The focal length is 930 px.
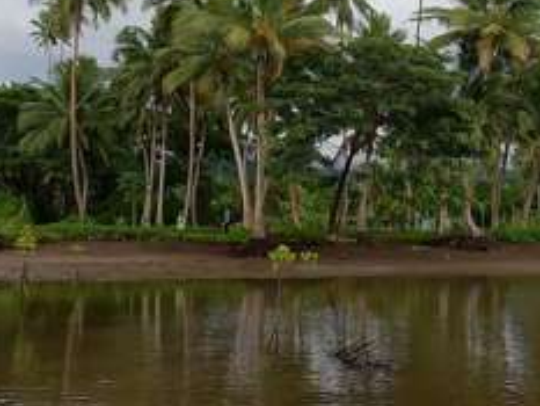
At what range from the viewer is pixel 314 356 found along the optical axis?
14.6 meters

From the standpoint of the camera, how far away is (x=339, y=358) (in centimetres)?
1373

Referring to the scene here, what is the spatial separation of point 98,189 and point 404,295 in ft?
104

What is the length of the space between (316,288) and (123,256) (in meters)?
10.7

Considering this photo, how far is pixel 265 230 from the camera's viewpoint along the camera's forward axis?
3684 cm

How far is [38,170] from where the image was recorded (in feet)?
172

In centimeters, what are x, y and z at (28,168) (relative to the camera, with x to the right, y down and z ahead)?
(-1300, -190, 5197)

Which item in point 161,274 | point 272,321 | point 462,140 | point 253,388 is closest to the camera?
point 253,388

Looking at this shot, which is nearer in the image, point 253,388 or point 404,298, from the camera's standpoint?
point 253,388

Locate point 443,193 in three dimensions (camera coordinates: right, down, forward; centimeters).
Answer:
(739, -40, 3891)

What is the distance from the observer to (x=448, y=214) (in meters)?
43.1

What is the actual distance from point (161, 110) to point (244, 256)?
41.2 ft

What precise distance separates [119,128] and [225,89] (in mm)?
13990

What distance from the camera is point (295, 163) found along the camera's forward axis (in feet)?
125

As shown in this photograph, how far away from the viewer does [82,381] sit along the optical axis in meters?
12.8

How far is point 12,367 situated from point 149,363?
6.44 ft

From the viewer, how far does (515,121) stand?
3823 cm

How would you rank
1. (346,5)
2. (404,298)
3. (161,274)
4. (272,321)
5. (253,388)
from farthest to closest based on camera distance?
(346,5), (161,274), (404,298), (272,321), (253,388)

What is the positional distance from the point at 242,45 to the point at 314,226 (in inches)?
539

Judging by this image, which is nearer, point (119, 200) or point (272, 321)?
point (272, 321)

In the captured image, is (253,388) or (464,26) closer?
(253,388)

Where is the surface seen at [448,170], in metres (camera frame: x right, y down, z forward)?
(7.42, -1.35, 38.05)

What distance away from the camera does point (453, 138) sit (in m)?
36.1
